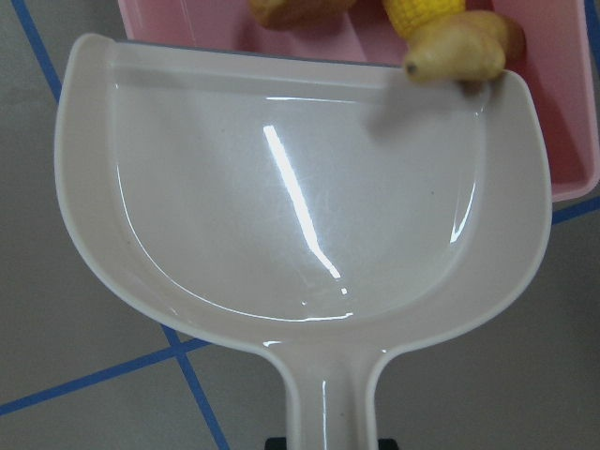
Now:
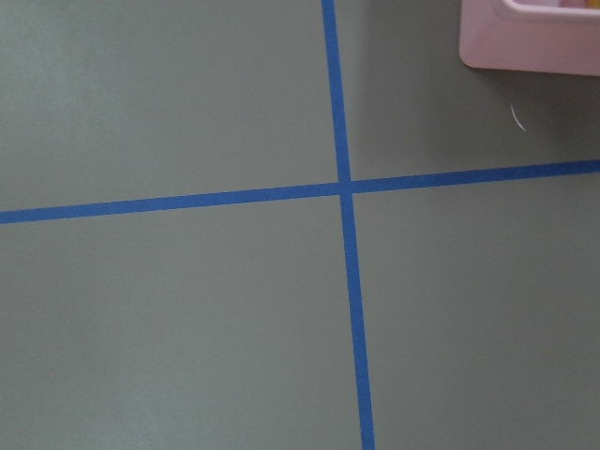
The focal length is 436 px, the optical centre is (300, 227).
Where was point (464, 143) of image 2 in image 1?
hidden
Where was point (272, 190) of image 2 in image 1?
[123, 364]
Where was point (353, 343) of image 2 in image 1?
out of view
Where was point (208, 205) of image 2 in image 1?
[78, 387]
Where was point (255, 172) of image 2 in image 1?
[103, 353]
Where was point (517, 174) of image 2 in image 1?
hidden
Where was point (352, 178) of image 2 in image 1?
[183, 338]
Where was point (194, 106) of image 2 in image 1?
[33, 313]
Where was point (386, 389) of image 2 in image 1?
out of view
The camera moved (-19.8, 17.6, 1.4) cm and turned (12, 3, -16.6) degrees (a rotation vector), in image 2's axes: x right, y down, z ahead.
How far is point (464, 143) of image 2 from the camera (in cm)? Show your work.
Match in image 1: hidden, so can't triangulate
Depth by eye ≈ 33.6 cm
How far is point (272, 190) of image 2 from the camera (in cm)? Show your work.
Match in image 1: (123, 364)
Lens distortion: small
With the camera's turn undone = (123, 364) rotated by (-12, -3, 16.6) degrees = (31, 408)
Shift in x = 31 − 272 = -241 px
Pixels from centre = 31 − 300 = -269 px
Depth = (focal length × move right − pixels from centre × move ahead) / shift = (436 × (-19.8) − (-269) × 1.4) / (-241) = (-8632.8 − (-376.6)) / (-241) = -8256.2 / (-241) = 34.3 cm
